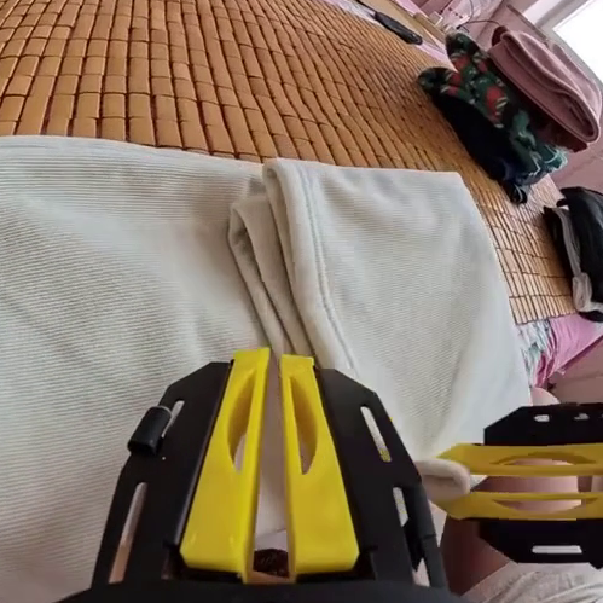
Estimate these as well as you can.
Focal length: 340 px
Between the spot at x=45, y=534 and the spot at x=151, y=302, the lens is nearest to the spot at x=45, y=534.
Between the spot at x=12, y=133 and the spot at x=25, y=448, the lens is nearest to the spot at x=25, y=448.
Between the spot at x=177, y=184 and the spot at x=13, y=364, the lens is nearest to the spot at x=13, y=364.
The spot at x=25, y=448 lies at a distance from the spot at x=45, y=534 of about 1.6 inches.
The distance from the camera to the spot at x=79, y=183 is 6.6 inches.
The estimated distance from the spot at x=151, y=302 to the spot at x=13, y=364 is 3.1 inches.
